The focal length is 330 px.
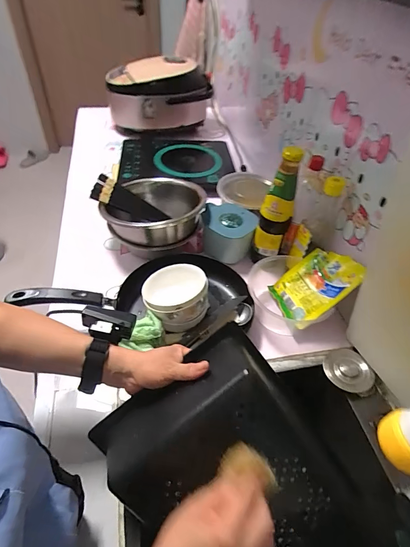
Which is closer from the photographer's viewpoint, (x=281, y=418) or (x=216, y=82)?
(x=281, y=418)

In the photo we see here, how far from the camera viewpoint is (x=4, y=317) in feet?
1.312

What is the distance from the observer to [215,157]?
3.290ft

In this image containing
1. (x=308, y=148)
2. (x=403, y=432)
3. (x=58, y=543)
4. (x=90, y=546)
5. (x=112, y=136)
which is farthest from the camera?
(x=112, y=136)

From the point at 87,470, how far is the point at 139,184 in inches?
23.29

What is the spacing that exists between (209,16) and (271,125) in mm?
591

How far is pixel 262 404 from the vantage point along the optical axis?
1.228 feet

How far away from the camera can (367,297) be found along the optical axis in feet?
1.890

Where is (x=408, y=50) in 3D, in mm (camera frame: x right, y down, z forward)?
(265, -291, 428)

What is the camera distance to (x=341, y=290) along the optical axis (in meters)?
0.586

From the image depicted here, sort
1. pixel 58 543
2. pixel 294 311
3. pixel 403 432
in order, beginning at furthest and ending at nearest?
pixel 294 311
pixel 58 543
pixel 403 432

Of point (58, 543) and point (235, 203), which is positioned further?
point (235, 203)

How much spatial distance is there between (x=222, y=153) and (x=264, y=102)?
0.190 m

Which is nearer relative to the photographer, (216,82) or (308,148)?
(308,148)

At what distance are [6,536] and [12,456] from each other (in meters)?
0.041

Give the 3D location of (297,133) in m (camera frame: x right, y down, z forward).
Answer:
(0.213, -0.321, 0.751)

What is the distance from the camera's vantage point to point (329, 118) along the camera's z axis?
2.140 ft

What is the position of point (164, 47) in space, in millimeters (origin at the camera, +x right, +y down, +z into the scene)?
(-230, -1295, 1882)

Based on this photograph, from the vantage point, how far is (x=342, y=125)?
23.96 inches

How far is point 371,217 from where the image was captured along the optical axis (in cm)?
54.8

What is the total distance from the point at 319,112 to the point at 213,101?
0.773 metres

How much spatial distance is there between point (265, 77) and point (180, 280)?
629mm

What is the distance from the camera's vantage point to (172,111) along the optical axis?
1.078 m
